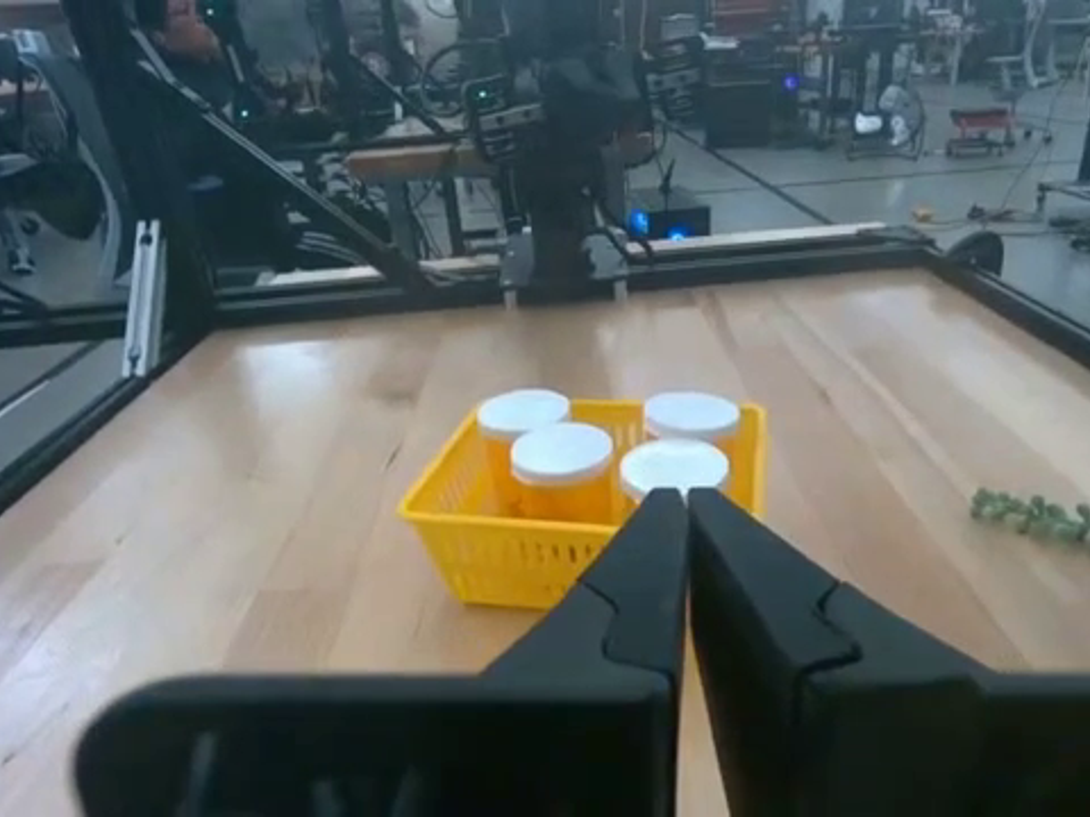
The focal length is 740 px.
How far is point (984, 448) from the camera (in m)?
0.439
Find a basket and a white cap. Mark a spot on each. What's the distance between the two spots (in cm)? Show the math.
Basket: at (514, 563), depth ≈ 31.8 cm
White cap: at (559, 452), depth ≈ 32.7 cm
Offset across the image ≈ 5.1 cm
Depth offset = 32.7 - 31.8 = 0.9 cm
Total distance = √(offset across the image² + depth offset²) = √(5.1² + 0.9²) = 5.2 cm
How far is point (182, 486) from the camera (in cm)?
45.2
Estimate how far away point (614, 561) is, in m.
0.078
